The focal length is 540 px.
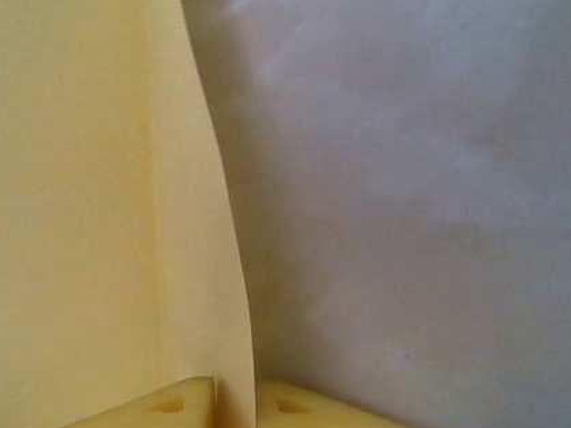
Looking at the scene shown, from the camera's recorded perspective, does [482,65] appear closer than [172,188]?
Yes

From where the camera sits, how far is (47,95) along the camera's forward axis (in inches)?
3.73

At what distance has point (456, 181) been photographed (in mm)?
66

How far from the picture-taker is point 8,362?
4.06 inches

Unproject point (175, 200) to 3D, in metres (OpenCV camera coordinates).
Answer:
(-0.020, -0.002, 0.095)

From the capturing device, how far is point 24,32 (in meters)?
0.092

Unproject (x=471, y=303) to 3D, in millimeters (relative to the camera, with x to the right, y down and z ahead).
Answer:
(22, 11, 68)

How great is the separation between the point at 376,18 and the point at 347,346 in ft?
0.152

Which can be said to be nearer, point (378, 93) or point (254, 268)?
point (378, 93)

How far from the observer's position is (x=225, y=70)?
85 millimetres

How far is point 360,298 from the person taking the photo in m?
0.079

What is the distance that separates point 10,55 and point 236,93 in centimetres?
4.4

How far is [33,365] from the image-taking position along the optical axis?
4.09 inches

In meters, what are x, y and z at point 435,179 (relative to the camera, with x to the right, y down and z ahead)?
(0.018, -0.004, 0.067)

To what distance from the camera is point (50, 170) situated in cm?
9.8

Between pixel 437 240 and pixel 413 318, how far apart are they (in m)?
0.012

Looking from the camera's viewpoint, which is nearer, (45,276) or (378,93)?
(378,93)

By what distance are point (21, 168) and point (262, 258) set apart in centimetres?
5.0

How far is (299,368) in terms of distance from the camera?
0.090m

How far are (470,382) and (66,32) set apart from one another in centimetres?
8.5
